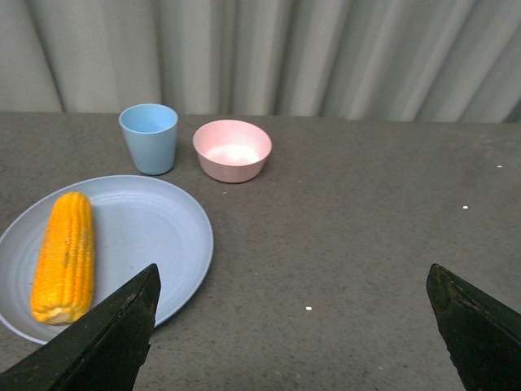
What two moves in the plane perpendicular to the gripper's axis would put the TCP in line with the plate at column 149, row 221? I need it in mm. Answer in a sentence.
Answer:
The sideways and vertical offset from the gripper's axis to the plate at column 149, row 221 is 150 millimeters to the left and 160 millimeters down.
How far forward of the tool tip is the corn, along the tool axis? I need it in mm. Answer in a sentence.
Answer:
The approach-axis offset between the TCP and the corn is 144 millimeters.
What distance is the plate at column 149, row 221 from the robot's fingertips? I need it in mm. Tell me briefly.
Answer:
Distance from the fingertips to the plate: 342 millimeters.
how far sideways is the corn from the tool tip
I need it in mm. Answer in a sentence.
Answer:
Compared with the fingertips, the corn sits off to the side by 189 millimeters to the left.
